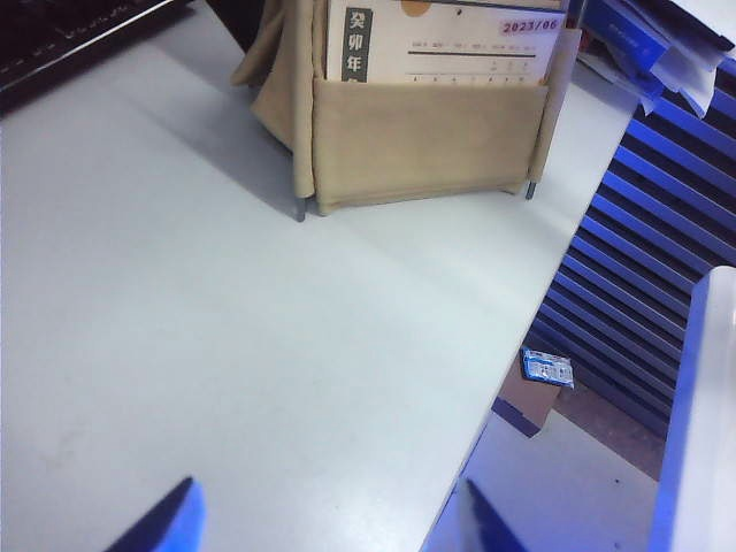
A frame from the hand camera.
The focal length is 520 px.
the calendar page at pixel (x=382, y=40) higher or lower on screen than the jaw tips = higher
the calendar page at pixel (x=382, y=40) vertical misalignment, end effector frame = 2.1 inches up
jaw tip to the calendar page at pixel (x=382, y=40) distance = 10.3 inches
